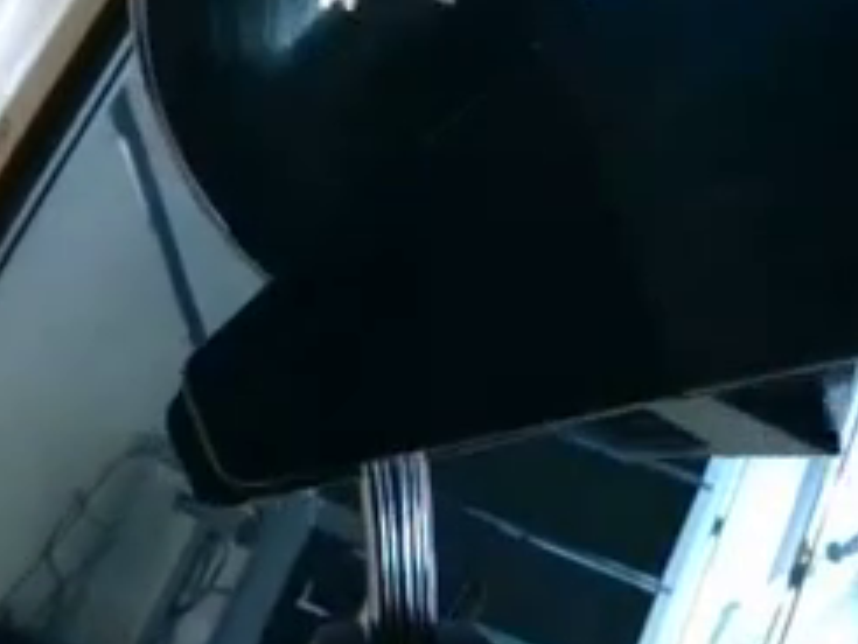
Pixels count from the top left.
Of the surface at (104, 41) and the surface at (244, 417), the surface at (104, 41) is lower.
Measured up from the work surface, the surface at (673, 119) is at 0.289 m.
